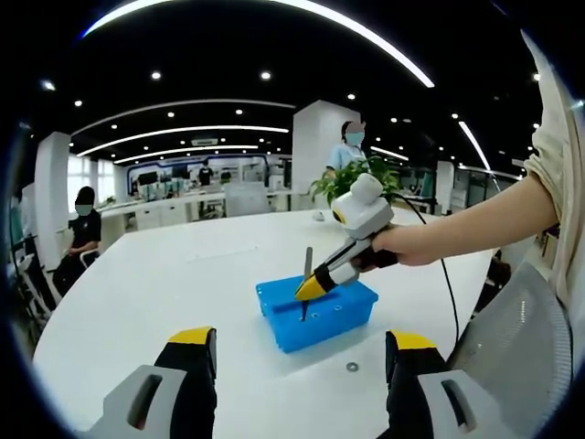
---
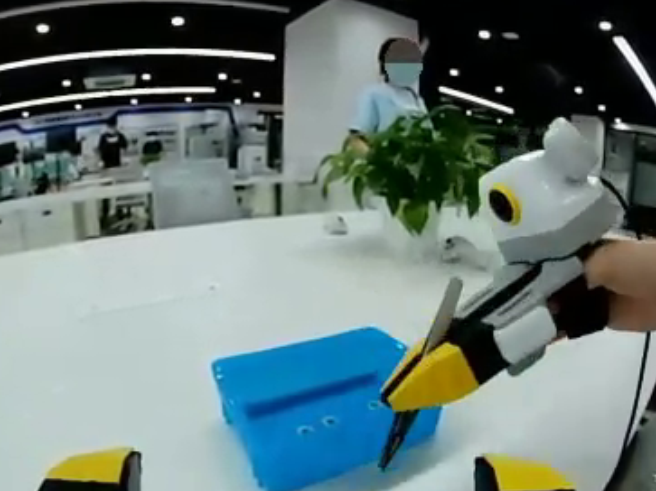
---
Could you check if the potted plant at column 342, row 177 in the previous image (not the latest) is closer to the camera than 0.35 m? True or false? False
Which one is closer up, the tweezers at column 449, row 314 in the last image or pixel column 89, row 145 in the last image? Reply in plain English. The tweezers at column 449, row 314 in the last image, I think.
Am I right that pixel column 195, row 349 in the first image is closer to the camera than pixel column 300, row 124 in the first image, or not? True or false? True
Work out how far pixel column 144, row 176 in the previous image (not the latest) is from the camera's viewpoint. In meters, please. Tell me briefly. 3.470 m from the camera.
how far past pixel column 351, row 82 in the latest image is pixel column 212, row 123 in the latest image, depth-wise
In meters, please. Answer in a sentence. The gap is 1.754 m.
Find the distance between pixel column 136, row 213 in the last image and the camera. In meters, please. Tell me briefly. 4.057 m or so.
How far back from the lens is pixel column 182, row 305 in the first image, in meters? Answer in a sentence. I'd estimate 0.306 m.
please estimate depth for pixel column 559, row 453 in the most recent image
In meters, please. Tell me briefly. About 0.243 m from the camera.
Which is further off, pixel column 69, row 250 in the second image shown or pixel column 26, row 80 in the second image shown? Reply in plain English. Pixel column 26, row 80 in the second image shown, I'd say.
